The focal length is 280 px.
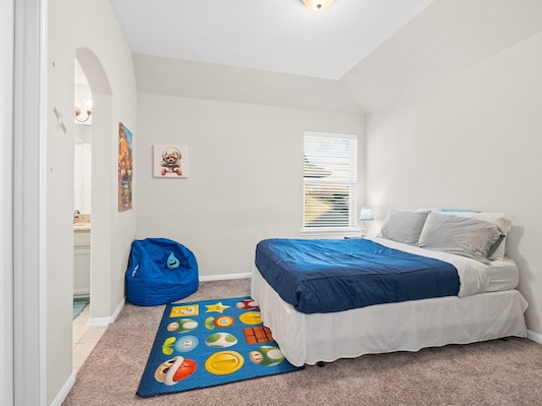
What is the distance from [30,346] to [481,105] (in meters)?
3.89

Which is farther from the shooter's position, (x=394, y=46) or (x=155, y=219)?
(x=155, y=219)

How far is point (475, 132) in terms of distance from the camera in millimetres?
2839

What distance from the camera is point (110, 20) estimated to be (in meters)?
2.49

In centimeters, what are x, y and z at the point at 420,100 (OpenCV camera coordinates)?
(189, -130, 353)

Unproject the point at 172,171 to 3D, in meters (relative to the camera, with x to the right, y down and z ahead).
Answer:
(-1.33, -0.43, 3.83)

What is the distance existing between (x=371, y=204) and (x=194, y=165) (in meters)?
2.83

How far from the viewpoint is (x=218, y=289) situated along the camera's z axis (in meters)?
3.57

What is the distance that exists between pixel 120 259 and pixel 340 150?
3.54 meters

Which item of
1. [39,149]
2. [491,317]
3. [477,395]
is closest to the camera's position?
[39,149]

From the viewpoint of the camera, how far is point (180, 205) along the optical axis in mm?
3893

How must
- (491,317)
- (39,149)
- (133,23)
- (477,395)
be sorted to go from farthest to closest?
1. (133,23)
2. (491,317)
3. (477,395)
4. (39,149)

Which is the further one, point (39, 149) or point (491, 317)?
point (491, 317)

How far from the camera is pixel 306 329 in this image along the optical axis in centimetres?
187

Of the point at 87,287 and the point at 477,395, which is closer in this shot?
the point at 477,395

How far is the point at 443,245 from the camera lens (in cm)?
259

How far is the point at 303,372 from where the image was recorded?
187cm

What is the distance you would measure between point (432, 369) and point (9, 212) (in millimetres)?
2615

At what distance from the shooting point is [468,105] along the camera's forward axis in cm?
291

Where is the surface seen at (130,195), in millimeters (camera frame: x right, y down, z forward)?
(-1651, -86, 3332)

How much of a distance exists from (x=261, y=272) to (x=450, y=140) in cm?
254

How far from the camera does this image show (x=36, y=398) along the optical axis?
1.35 meters

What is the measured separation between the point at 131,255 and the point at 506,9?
429cm
